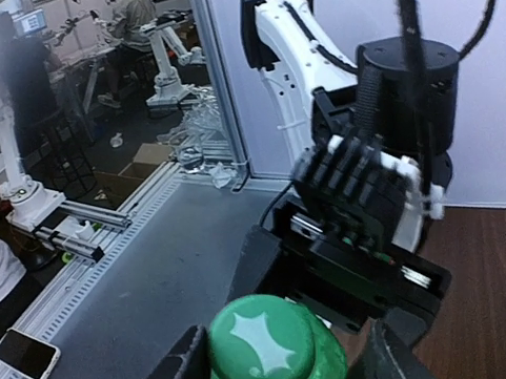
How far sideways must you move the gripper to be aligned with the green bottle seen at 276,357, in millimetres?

Left: 3 millimeters

